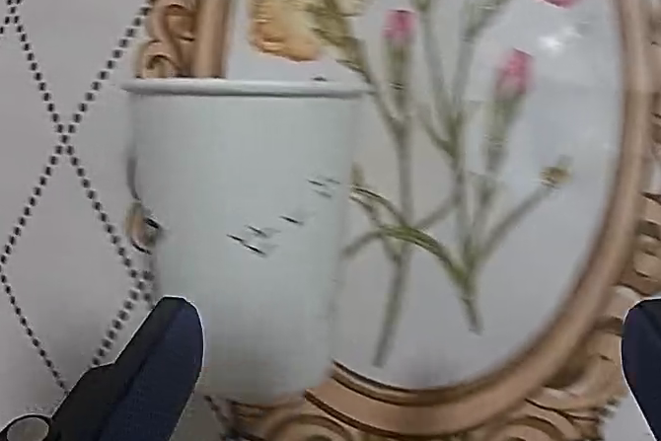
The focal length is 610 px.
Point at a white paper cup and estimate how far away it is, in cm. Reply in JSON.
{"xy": [248, 230], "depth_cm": 14.4}
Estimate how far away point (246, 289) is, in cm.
14.7
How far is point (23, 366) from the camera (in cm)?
19.8
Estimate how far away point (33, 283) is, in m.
0.200
